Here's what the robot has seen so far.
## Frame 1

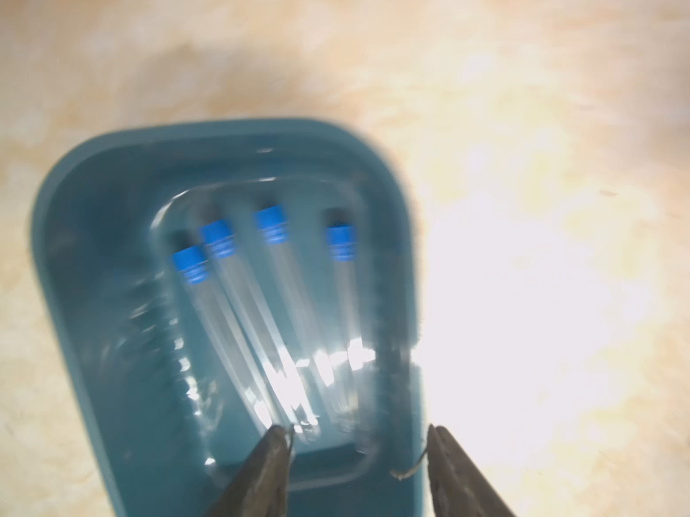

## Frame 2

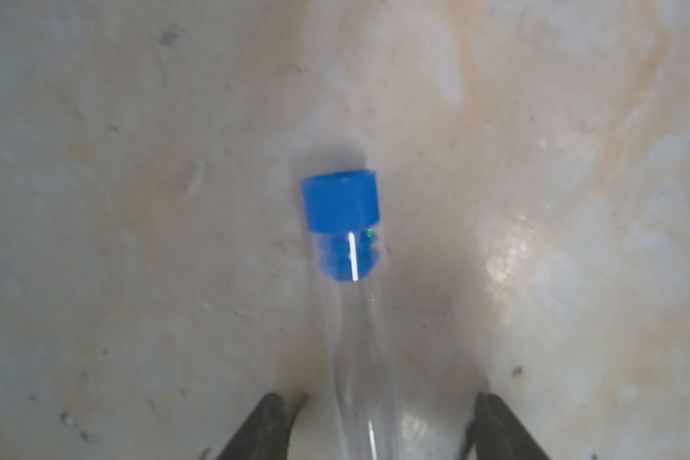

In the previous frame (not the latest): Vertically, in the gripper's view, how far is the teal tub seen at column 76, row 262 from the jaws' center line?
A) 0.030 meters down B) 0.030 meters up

B

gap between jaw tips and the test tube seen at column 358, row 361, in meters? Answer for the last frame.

0.014 meters.

